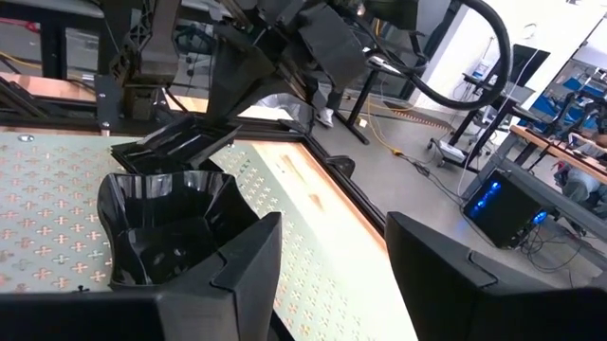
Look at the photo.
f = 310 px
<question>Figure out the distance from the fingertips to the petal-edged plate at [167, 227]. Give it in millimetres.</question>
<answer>About 159 millimetres.</answer>
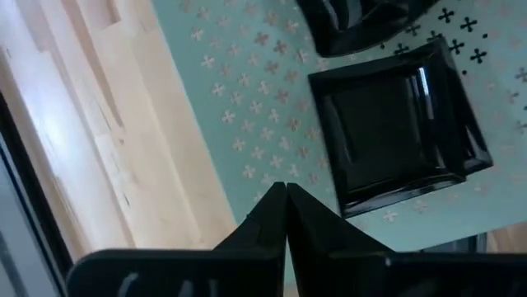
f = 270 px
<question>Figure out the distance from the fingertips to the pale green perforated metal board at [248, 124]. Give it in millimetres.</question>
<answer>About 53 millimetres.</answer>
